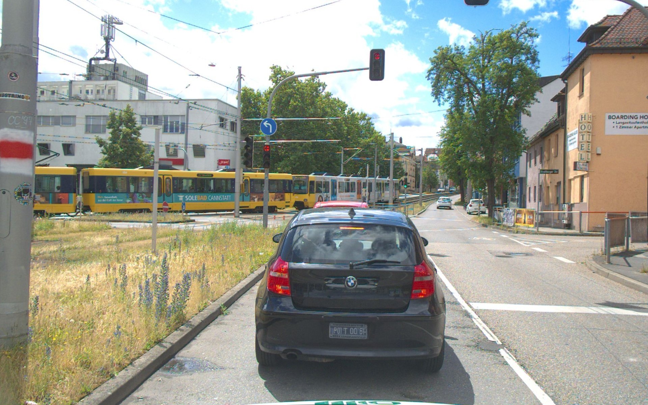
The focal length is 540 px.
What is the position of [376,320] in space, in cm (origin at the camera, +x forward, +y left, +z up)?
(417, -36, -88)

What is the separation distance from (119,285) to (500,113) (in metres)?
31.9

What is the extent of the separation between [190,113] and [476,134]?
4178 cm

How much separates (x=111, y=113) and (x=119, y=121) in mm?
1704

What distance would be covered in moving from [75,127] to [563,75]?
207 feet

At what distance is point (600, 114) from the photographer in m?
26.6

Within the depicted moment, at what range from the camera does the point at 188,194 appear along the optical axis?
4315 cm

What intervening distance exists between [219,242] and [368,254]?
9.72 metres

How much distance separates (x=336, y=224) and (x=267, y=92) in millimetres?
76839

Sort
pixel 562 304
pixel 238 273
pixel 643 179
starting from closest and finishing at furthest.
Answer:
pixel 562 304
pixel 238 273
pixel 643 179

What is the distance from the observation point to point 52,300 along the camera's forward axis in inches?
270

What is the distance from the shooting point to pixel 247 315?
279 inches

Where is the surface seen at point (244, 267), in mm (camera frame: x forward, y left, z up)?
(10392, 1615, -1248)

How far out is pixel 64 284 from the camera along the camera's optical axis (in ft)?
27.1

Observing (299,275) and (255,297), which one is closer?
(299,275)

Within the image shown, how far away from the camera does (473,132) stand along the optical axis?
1467 inches

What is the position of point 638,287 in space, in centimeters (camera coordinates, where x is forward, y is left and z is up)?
(986, -559, -153)

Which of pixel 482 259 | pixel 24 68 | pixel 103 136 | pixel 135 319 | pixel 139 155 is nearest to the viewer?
pixel 24 68

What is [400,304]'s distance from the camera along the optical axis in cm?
438

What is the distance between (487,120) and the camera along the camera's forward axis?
119ft

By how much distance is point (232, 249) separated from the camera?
1286cm

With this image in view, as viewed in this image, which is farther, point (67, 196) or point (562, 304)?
point (67, 196)
